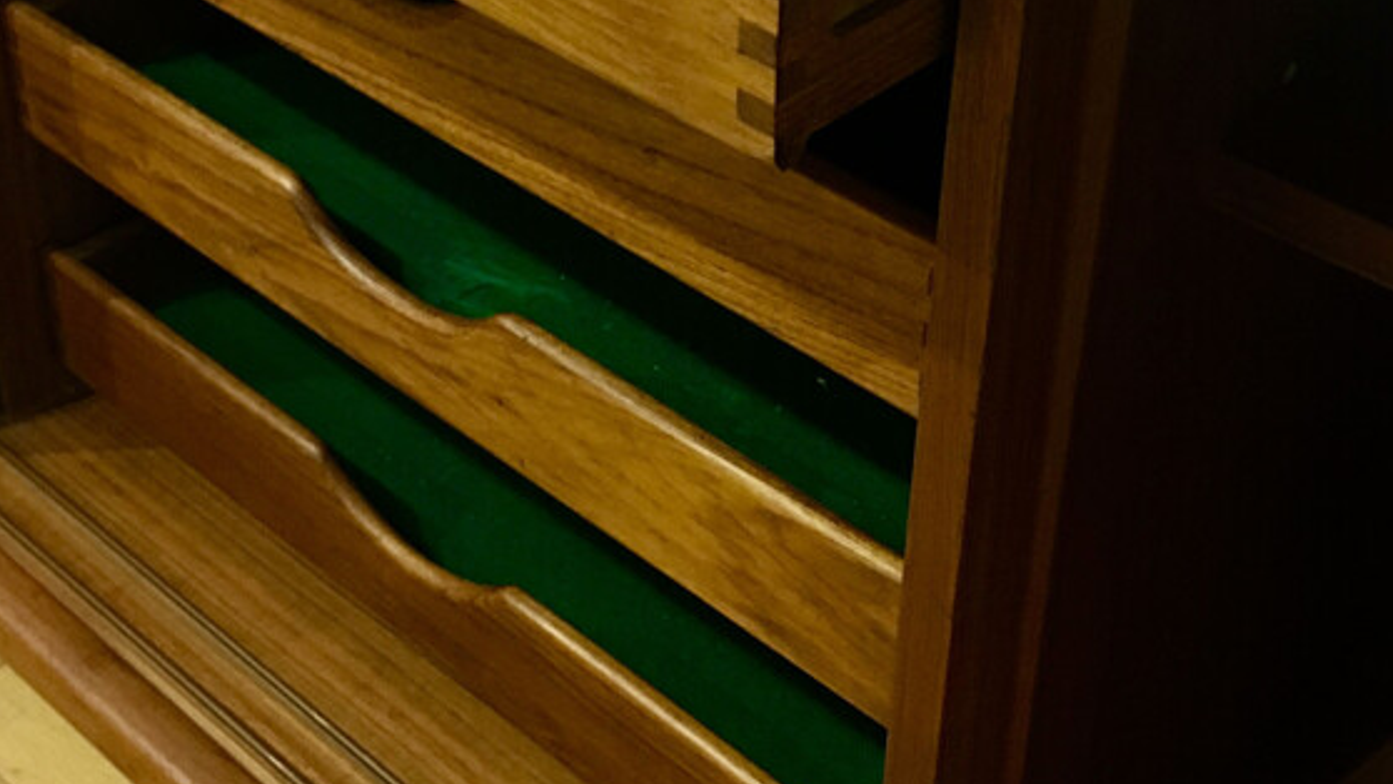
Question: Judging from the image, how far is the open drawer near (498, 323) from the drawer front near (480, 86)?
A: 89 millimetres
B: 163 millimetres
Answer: A

